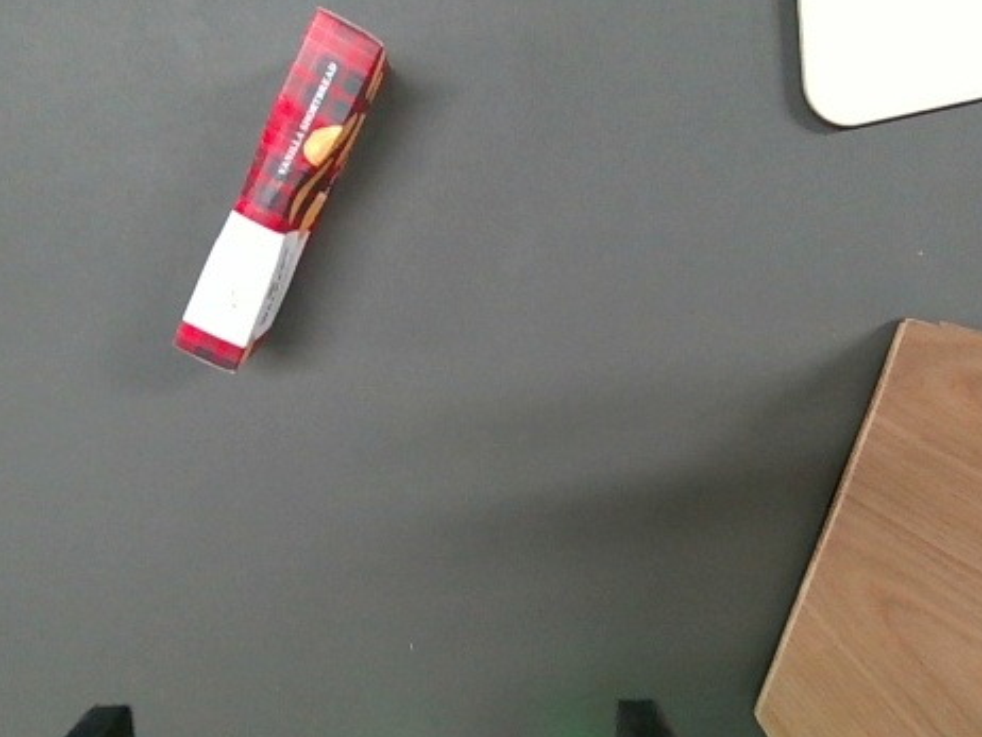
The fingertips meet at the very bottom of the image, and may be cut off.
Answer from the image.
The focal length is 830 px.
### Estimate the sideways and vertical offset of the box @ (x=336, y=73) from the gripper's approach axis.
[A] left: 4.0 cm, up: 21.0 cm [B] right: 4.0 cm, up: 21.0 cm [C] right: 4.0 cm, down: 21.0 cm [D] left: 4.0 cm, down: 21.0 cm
A

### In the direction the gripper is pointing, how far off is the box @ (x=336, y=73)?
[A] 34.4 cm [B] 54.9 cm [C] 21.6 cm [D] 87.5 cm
A

